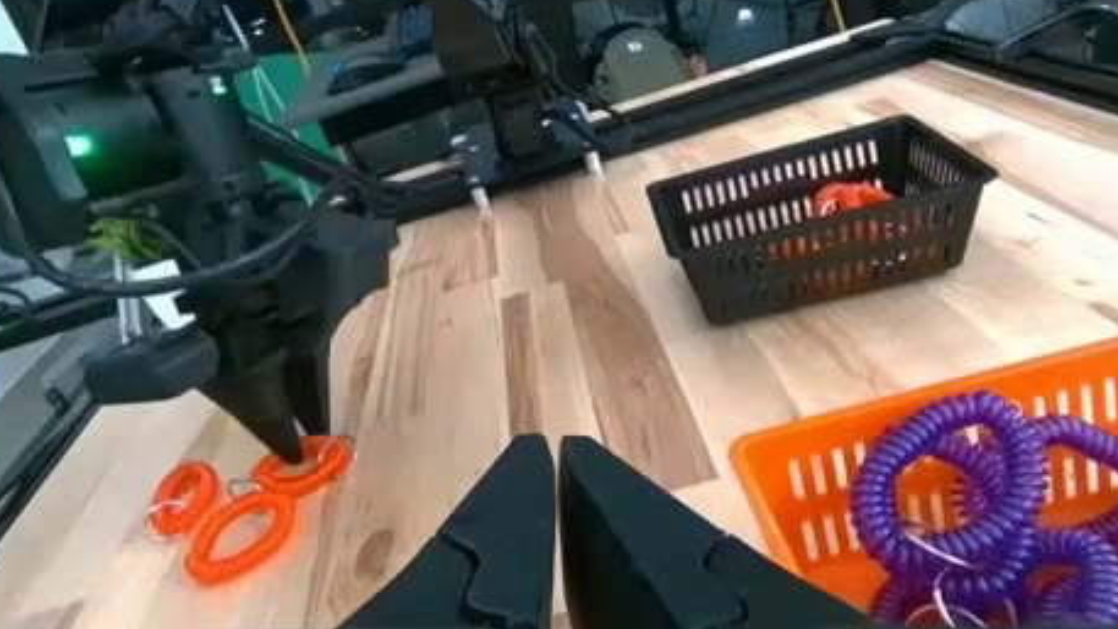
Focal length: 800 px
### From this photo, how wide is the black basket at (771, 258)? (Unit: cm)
About 14.9 cm

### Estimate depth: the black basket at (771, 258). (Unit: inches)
About 15.8 in

